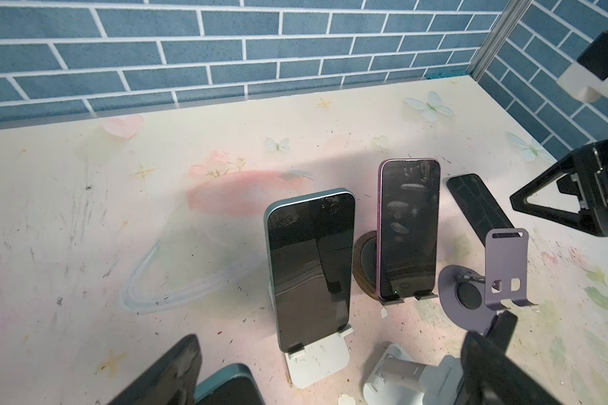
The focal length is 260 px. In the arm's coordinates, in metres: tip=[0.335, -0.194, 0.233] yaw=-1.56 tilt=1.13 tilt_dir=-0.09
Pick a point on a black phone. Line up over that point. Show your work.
Black phone: pixel (476, 201)
Spot straight below the gripper: (283, 378)
Gap right in the image ≈ 0.300 m
Gap up in the image ≈ 0.236 m
Image right, in the arm's axes = (cos(yaw), sin(yaw)) = (cos(-1.56), sin(-1.56)) = (0.011, -1.000)
Image up, in the arm's axes = (-sin(yaw), cos(yaw)) = (1.000, 0.011)
Move = gap right * image right + gap up * image up = 0.300 * (0.011, -1.000) + 0.236 * (1.000, 0.011) = (0.239, -0.297) m
Goal = tip + move = (0.335, -0.194) + (0.239, -0.297) = (0.574, -0.491) m
Distance to move = sqrt(0.239^2 + (-0.297)^2) = 0.381 m
Lined up before moving (within 0.02 m)? 0.381 >= 0.02, so no
